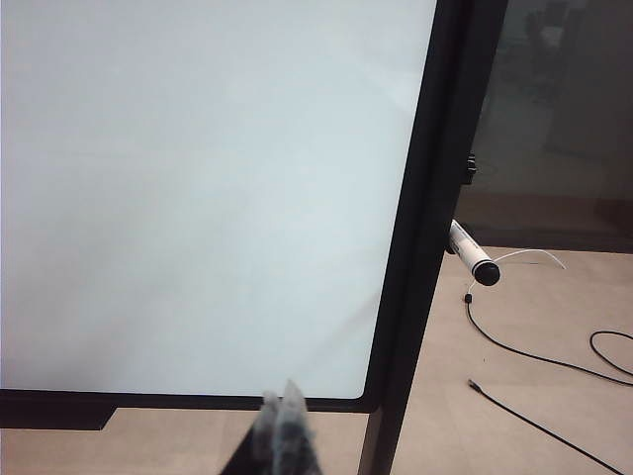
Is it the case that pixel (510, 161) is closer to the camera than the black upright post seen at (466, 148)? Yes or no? No.
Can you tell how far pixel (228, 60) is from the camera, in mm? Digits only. 269
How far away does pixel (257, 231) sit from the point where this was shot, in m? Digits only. 0.320
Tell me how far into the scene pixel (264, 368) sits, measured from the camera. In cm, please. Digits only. 37.9
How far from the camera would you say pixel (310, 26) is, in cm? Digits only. 26.2
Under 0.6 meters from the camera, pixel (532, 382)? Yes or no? No.
